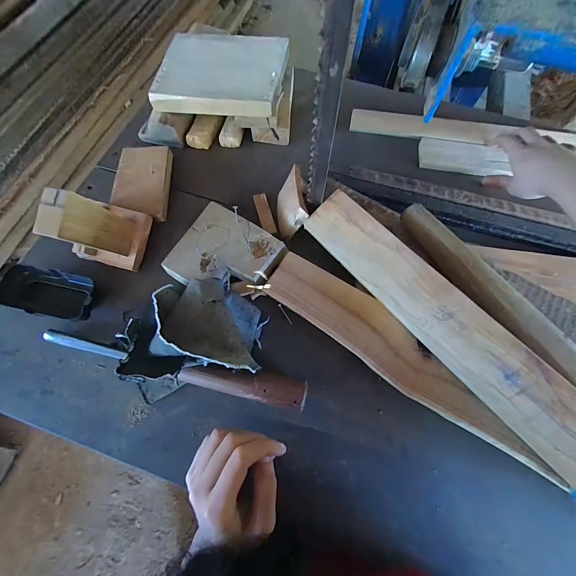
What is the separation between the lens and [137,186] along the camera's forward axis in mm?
372

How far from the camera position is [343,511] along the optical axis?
257 mm

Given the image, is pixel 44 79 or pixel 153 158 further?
pixel 44 79

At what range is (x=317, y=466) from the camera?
0.274m

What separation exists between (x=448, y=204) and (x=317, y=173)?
19.9 centimetres

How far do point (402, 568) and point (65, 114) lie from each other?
1.491 meters

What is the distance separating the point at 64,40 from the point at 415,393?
1581 mm

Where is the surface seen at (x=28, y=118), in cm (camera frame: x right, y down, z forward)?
(-88.6, -57.9, 92.2)

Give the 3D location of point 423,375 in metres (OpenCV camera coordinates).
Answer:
(0.140, 0.091, 0.280)

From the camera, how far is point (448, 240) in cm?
29.5

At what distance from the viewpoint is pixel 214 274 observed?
31.0 centimetres

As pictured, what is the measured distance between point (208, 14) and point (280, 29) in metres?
0.589

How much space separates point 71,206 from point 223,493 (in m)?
0.271

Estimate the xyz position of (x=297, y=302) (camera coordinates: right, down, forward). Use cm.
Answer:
(1.0, 1.6, 30.0)

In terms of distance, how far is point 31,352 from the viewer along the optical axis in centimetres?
30.1

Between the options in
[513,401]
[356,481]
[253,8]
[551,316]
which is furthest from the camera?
[253,8]

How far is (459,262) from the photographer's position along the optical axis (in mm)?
286

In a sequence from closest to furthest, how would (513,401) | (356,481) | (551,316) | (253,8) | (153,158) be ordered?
(513,401) < (356,481) < (551,316) < (153,158) < (253,8)

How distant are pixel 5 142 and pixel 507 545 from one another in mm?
1488

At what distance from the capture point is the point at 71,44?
3.344 ft

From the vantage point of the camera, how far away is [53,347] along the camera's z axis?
0.997 feet

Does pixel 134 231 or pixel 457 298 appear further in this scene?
pixel 134 231

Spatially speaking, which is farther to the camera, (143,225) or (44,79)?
(44,79)
